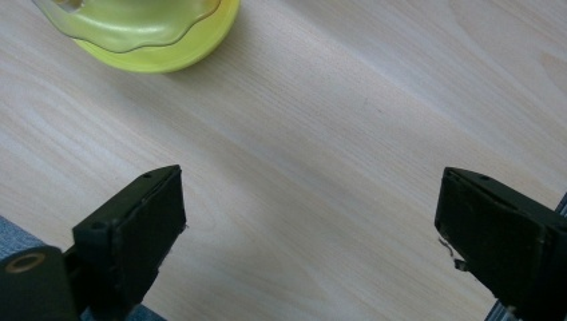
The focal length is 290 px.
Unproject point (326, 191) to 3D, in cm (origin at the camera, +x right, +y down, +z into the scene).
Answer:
(2.6, 1.9, 17.0)

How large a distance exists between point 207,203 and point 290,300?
0.074 metres

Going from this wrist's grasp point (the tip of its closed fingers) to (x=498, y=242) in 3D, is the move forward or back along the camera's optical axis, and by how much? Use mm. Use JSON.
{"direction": "back", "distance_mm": 42}

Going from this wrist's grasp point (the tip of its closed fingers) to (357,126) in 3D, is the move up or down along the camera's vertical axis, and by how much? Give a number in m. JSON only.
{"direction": "up", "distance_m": 0.026}

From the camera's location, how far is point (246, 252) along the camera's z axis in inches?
6.66

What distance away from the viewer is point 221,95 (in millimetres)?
170

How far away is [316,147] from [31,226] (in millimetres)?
172

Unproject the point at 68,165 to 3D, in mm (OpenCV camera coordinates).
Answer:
(-125, 3, 168)

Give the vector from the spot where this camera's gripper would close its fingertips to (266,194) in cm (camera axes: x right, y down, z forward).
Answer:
(-1.8, 1.3, 5.7)

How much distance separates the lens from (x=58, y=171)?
16.8 centimetres

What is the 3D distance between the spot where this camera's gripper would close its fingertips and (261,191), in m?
0.062

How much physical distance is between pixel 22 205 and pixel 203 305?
121 millimetres

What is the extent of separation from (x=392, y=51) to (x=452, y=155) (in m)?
0.071

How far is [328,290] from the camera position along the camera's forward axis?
6.67 inches

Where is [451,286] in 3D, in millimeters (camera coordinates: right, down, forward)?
(99, 75, 170)

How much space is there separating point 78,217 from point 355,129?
169mm

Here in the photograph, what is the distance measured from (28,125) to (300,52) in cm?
16.4

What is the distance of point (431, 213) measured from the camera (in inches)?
6.71

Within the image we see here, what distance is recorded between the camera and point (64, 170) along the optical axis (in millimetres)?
168

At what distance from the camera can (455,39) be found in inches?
6.77

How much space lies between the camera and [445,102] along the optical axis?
171 millimetres

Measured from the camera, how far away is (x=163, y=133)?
169 millimetres
